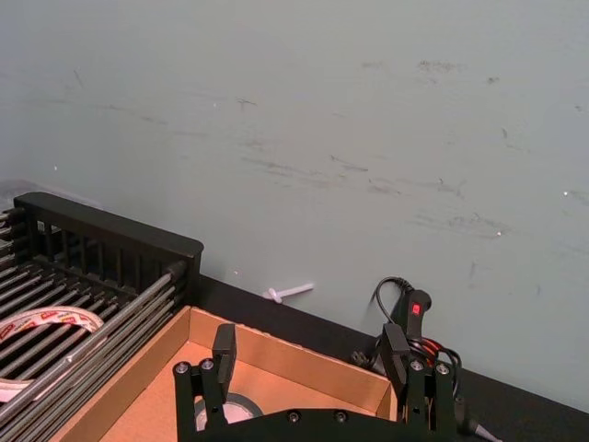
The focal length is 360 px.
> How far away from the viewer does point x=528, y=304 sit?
35.9 centimetres
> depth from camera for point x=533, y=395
37.5 centimetres
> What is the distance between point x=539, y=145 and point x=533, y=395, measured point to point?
25.8 centimetres
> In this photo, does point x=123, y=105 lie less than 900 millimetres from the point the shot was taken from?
Yep
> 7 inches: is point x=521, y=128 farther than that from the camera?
Yep
